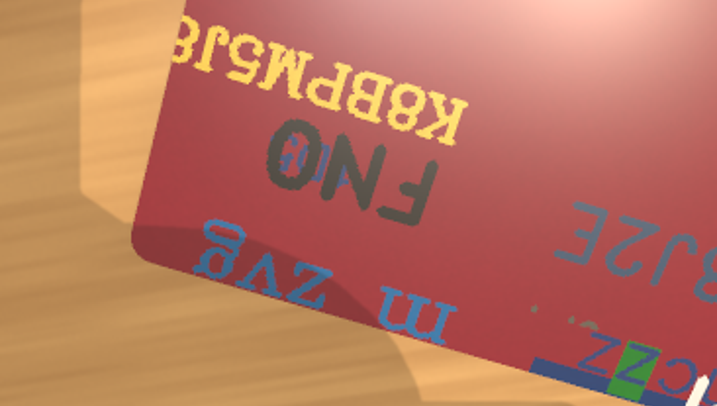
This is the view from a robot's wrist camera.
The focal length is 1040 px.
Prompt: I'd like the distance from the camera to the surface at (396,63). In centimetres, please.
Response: 12.1

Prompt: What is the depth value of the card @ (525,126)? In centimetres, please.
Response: 12.3

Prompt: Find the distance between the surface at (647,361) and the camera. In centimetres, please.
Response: 13.1

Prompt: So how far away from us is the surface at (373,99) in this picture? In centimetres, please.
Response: 12.2

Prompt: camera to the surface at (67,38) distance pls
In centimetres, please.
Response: 12.2

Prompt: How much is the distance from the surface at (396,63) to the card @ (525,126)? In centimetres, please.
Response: 1.7

